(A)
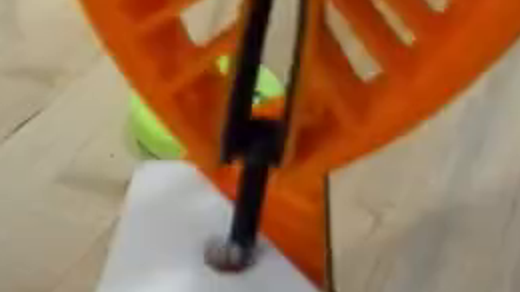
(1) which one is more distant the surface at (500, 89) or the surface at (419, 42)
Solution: the surface at (500, 89)
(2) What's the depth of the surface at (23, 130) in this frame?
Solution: 432 mm
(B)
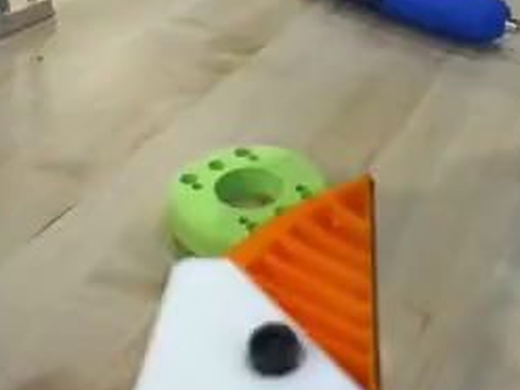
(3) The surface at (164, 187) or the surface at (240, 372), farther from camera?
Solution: the surface at (164, 187)
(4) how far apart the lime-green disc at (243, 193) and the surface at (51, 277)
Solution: 110 mm
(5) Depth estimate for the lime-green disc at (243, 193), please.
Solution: 441 mm
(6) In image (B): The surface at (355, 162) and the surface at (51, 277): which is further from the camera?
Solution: the surface at (355, 162)
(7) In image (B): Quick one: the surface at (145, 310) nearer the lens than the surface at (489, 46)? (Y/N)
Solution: Y
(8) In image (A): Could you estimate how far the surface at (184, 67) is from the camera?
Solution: 136 mm
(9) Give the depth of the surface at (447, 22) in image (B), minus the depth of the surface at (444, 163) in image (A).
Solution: 173 mm
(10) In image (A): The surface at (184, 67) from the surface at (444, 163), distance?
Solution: 299 mm
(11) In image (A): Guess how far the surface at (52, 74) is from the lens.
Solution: 471 mm
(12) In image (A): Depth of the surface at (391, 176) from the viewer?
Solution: 401 mm
